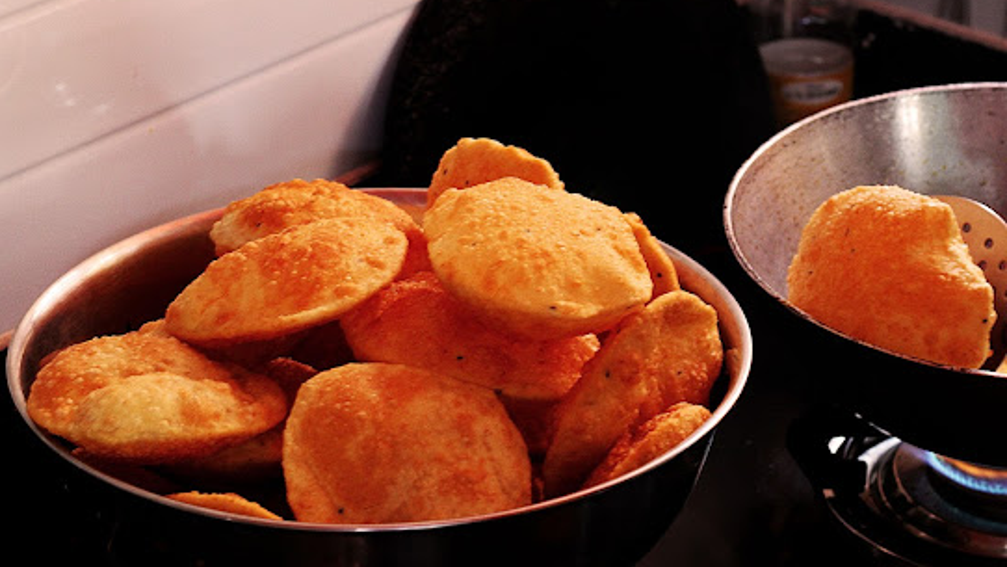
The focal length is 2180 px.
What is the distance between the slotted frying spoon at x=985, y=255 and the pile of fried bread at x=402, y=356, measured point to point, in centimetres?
About 29.1 centimetres.

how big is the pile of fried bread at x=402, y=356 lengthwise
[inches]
About 10.8 inches.

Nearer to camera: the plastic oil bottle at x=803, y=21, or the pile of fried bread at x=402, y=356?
The pile of fried bread.

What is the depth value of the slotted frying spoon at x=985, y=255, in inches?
About 38.9 inches.

